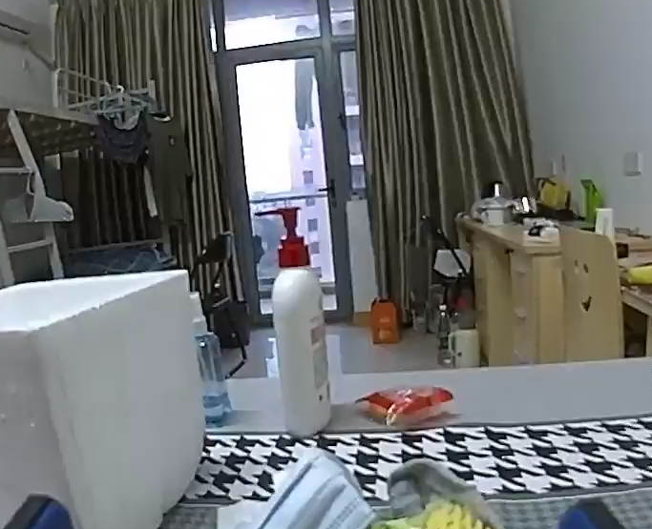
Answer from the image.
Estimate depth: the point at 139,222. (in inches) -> Approx. 155.0 inches
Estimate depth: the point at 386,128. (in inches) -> Approx. 148.5 inches
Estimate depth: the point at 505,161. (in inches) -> Approx. 145.7 inches
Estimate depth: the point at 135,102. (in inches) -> Approx. 125.1 inches
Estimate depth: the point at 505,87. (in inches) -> Approx. 144.1 inches
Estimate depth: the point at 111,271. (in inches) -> Approx. 134.1 inches
